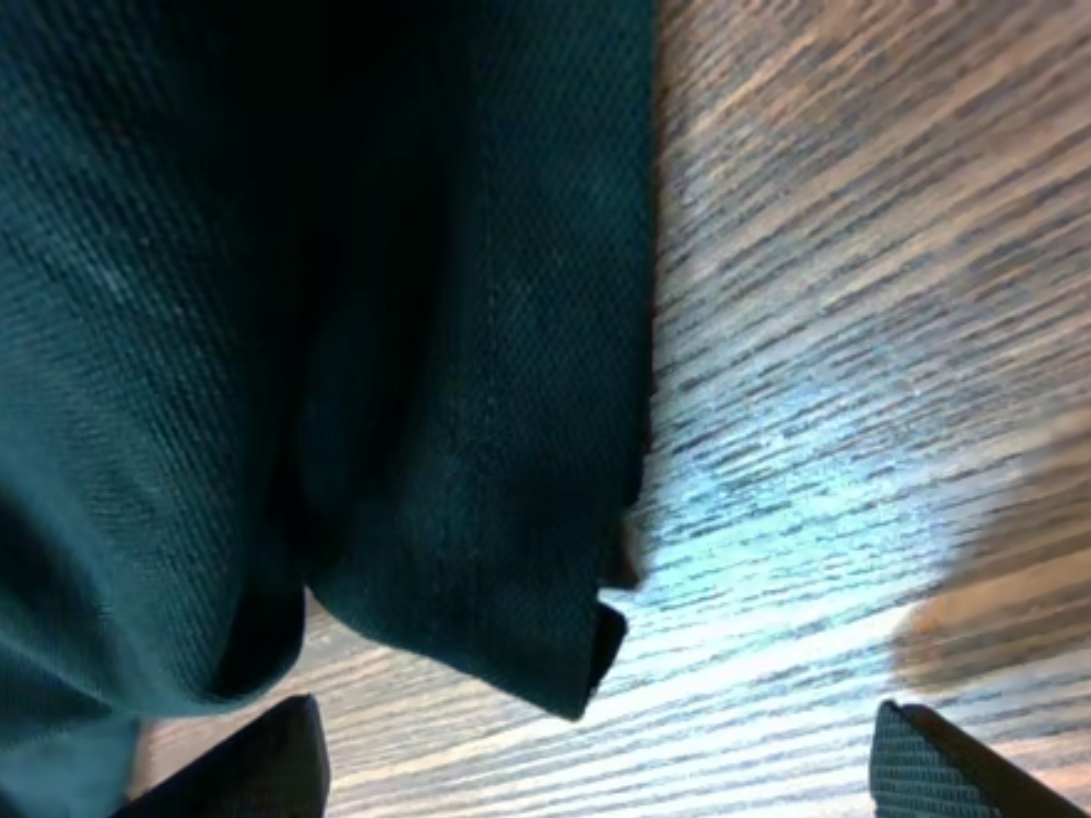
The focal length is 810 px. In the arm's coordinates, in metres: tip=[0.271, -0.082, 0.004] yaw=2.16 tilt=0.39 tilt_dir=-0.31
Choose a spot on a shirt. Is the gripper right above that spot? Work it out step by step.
Shirt: at (576, 650)
Spot straight below the gripper: (658, 624)
Error right in the image: about -0.008 m
Error up in the image: about 0.002 m
Image right, in the arm's axes = (cos(yaw), sin(yaw)) = (cos(2.16), sin(2.16)) = (-0.556, 0.831)
Image up, in the arm's axes = (-sin(yaw), cos(yaw)) = (-0.831, -0.556)
Move = error right * image right + error up * image up = -0.008 * (-0.556, 0.831) + 0.002 * (-0.831, -0.556) = (0.003, -0.008) m
Target = tip + move = (0.271, -0.082) + (0.003, -0.008) = (0.274, -0.090) m
Distance to move = sqrt(0.003^2 + (-0.008)^2) = 0.009 m
Lined up (within 0.02 m)? 0.009 < 0.02, so yes
